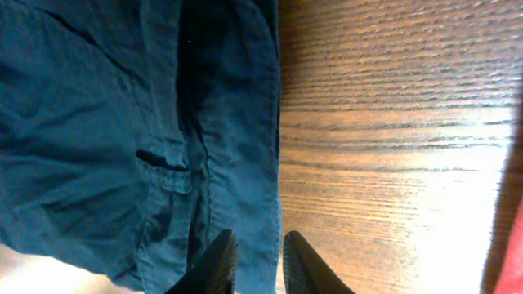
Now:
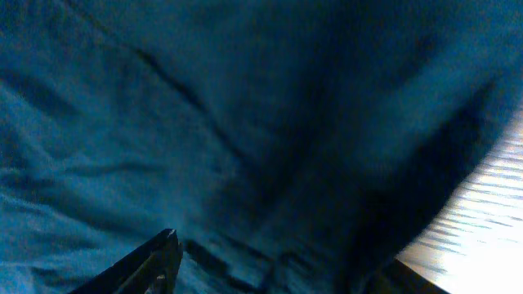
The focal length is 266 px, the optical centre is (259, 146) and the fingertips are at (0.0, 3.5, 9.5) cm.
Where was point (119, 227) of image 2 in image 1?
[92, 158]
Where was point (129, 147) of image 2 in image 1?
[74, 93]
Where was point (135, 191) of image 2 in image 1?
[92, 127]
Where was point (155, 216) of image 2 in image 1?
[115, 143]
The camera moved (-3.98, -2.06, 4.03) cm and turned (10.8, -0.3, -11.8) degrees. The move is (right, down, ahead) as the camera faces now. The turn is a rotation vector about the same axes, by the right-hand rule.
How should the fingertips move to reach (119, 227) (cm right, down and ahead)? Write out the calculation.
Match in image 1: (92, 158)
Lens distortion: small
Corrected for the turn = (92, 158) rotated by (-10.8, 0.3, 11.8) degrees = (87, 174)
Parallax in y = 174 - 227 = -53 px
Pixels from centre = 174 - 146 = 28 px
Depth = (focal length * move down - pixels from centre * move ahead) / parallax = (266 * (-2.06) - 28 * 4.03) / (-53) = (-547.96 - 112.84) / (-53) = -660.8 / (-53) = 12.5 cm
Right of the camera = (x - centre x) * depth / focal length = (119 - 259) * 12.5 / 266 = -6.6 cm
Down from the camera = (y - centre y) * depth / focal length = (227 - 146) * 12.5 / 266 = 3.8 cm
From the fingertips = (right, down, depth) - fingertips = (-6.6, 3.8, 12.5) - (0.0, 3.5, 9.5) = (-6.6, 0.3, 3.0) cm
Is that point where the fingertips would close? no
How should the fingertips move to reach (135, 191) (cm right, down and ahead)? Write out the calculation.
Match in image 1: (92, 127)
Lens distortion: small
Corrected for the turn = (92, 127) rotated by (-10.8, 0.3, 11.8) degrees = (97, 144)
Parallax in y = 144 - 191 = -47 px
Pixels from centre = 144 - 146 = -2 px
Depth = (focal length * move down - pixels from centre * move ahead) / parallax = (266 * (-2.06) - (-2) * 4.03) / (-47) = (-547.96 - (-8.06)) / (-47) = -539.9 / (-47) = 11.5 cm
Right of the camera = (x - centre x) * depth / focal length = (135 - 259) * 11.5 / 266 = -5.4 cm
Down from the camera = (y - centre y) * depth / focal length = (191 - 146) * 11.5 / 266 = 1.9 cm
From the fingertips = (right, down, depth) - fingertips = (-5.4, 1.9, 11.5) - (0.0, 3.5, 9.5) = (-5.4, -1.6, 2.0) cm
Is that point where the fingertips would close? no
